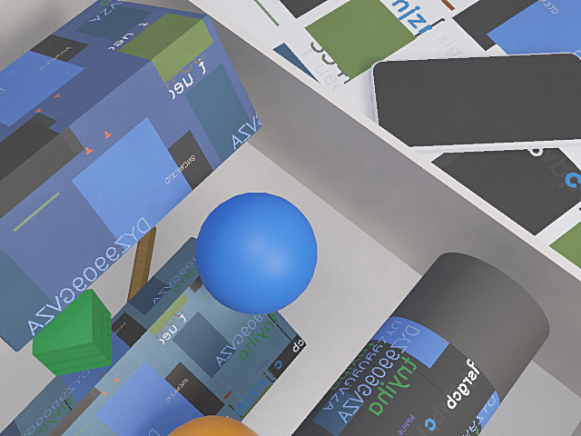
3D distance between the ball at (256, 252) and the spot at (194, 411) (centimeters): 10.6
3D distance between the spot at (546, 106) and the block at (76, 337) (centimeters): 33.5
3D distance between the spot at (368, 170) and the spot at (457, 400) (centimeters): 13.5
